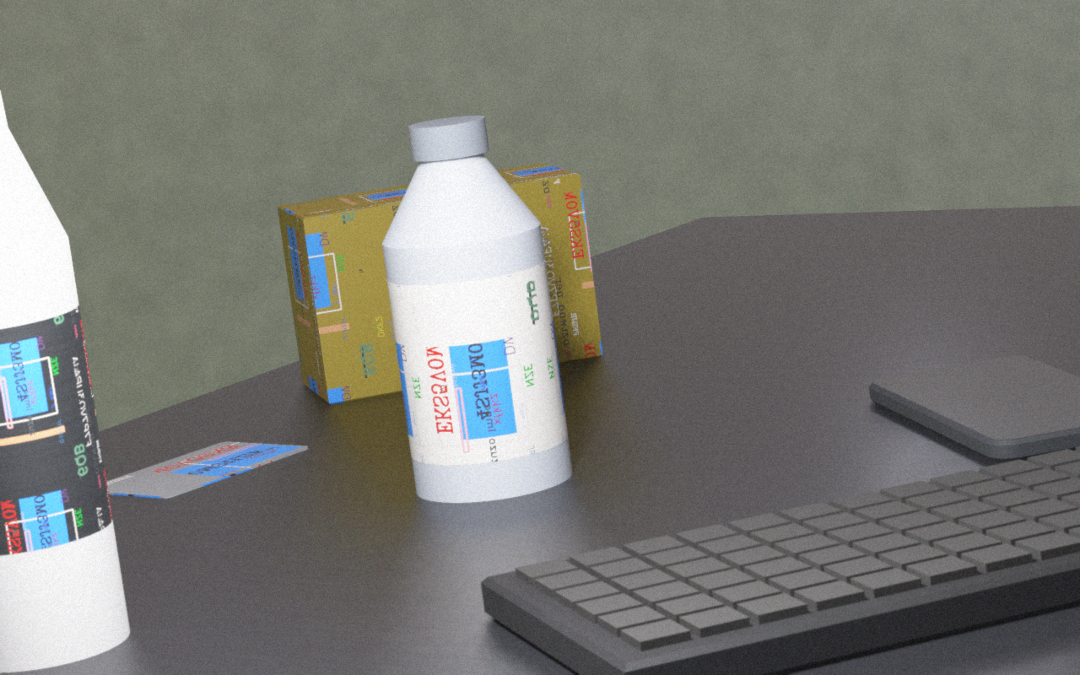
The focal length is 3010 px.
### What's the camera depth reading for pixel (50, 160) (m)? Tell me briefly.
Around 4.5m.

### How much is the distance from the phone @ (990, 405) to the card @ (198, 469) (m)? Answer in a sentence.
I get 0.3m.

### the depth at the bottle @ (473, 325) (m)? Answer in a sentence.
It's roughly 1.1m from the lens.

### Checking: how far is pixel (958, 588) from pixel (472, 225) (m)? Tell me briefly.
approx 0.3m

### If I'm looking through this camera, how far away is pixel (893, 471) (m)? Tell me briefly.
Close to 1.1m.

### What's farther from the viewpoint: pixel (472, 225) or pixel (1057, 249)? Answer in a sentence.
Pixel (1057, 249) is more distant.

